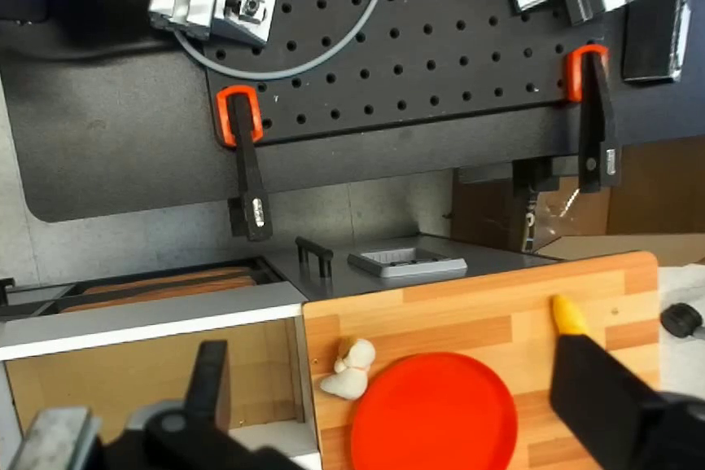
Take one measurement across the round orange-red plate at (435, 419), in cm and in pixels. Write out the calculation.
Actual size ≈ 18.6 cm
Opposite edges: (347, 422), (517, 421)
Size in pixels = √((517 - 347)² + (422 - 421)²) = 170 px
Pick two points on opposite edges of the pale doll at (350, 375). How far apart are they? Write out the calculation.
Actual size ≈ 6.4 cm
Opposite edges: (336, 395), (373, 345)
Size in pixels = √((373 - 336)² + (395 - 345)²) = 62 px
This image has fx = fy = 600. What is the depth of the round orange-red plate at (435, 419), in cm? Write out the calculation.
Distance from the camera = focal length × actual size / size in pixels = 600 × 18.6 / 170 = 65.6 cm
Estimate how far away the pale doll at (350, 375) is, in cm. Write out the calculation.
Distance from the camera = focal length × actual size / size in pixels = 600 × 6.4 / 62 = 61.9 cm
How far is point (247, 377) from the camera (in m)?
0.71
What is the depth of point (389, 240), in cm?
122.1
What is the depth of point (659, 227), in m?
1.04
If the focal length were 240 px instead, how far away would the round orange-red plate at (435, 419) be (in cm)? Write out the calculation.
Distance from the camera = focal length × actual size / size in pixels = 240 × 18.6 / 170 = 26.3 cm
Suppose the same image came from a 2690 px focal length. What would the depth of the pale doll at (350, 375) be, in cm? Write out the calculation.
Distance from the camera = focal length × actual size / size in pixels = 2690 × 6.4 / 62 = 277.7 cm
